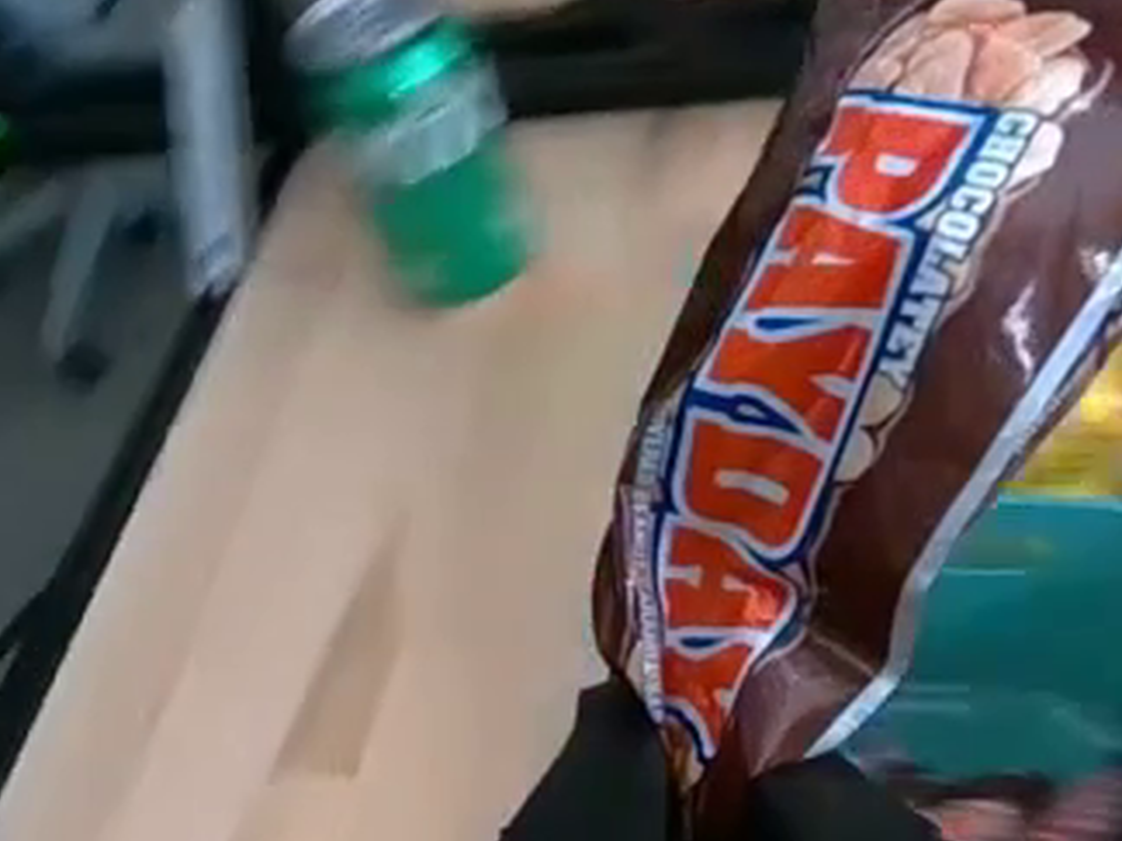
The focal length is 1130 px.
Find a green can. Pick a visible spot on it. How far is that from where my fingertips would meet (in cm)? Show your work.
Where the fingertips would meet: at (712, 740), depth: about 10.9 cm
Green can: at (410, 102), depth: about 40.7 cm
Ahead = object depth - fingertip depth = 40.7 - 10.9 = 29.8 cm
Right of the fingertips: about -8.1 cm
Down from the fingertips: about -18.1 cm
Straight-line distance = sqrt(ahead^2 + right^2 + down^2) = sqrt(29.8^2 + (-8.1)^2 + (-18.1)^2) = 35.8 cm
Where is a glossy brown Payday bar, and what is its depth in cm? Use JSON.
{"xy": [1047, 77], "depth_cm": 9.1}
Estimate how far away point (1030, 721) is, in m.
0.325
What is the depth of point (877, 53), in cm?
9.8
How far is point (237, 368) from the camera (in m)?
0.497
